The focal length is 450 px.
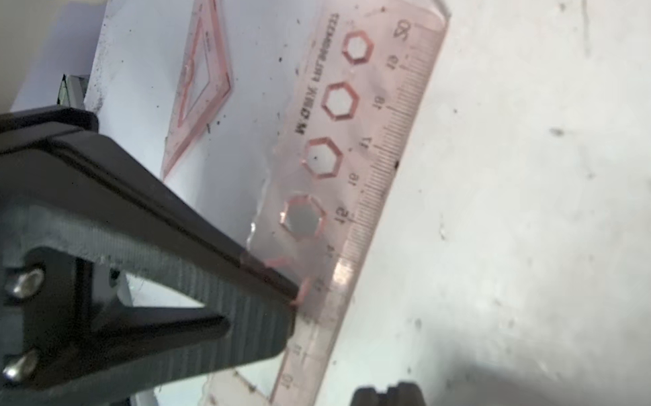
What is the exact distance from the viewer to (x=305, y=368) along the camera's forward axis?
132 mm

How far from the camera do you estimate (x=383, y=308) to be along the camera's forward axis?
0.387ft

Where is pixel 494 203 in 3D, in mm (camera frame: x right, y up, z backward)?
(36, 0, -91)

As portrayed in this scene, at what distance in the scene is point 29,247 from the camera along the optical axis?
11.4 cm

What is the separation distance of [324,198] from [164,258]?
0.135 ft

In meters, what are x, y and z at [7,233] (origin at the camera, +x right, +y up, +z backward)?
(-0.071, -0.006, -0.114)

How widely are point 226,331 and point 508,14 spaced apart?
0.319 ft

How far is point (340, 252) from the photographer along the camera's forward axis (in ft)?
0.408

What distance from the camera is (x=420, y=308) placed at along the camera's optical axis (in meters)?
0.108

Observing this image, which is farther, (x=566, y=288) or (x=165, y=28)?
(x=165, y=28)

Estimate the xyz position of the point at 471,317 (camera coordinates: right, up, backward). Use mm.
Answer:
(32, -22, -96)

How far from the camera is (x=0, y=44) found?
0.133 m

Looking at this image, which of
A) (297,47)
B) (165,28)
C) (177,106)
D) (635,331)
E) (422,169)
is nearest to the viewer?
(635,331)

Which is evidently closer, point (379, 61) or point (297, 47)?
point (379, 61)

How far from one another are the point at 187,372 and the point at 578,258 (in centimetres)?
9.6

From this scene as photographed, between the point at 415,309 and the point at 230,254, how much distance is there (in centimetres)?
5.2

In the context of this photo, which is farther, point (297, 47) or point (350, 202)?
point (297, 47)

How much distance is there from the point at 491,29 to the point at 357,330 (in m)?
0.080

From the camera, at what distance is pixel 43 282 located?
12.3 cm

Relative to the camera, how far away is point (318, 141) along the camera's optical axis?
0.125 meters

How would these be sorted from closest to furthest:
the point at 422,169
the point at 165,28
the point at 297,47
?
the point at 422,169, the point at 297,47, the point at 165,28

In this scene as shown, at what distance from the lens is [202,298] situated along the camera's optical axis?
0.118 m
